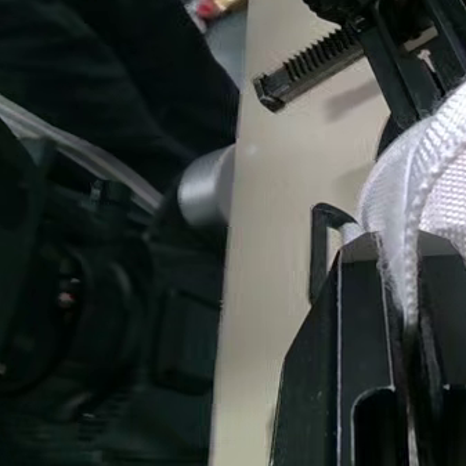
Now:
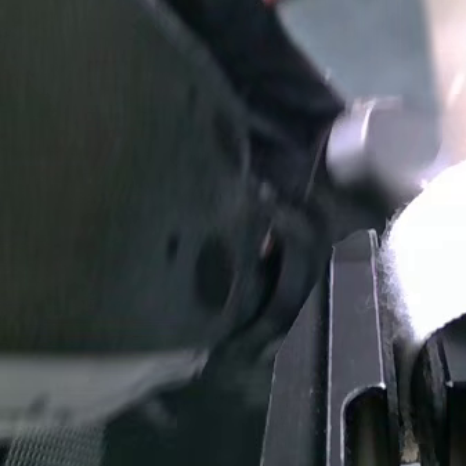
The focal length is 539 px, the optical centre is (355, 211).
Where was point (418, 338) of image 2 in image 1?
moved
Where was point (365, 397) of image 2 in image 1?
on the gripper
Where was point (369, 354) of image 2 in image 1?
on the gripper
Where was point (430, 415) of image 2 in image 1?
on the gripper
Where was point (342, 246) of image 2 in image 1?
on the gripper
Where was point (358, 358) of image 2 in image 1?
on the gripper
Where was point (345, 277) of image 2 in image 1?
on the gripper
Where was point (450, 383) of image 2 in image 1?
on the gripper
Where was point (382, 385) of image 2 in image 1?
on the gripper
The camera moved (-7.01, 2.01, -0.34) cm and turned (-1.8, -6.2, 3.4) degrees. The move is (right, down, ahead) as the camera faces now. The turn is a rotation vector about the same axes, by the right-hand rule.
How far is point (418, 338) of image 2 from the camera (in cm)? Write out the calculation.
Same point in image 1: it moved, so can't triangulate
Depth ≈ 6.7 cm
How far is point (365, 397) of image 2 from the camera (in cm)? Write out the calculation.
Same point in image 1: it moves with the camera, so can't triangulate
Depth ≈ 6.1 cm
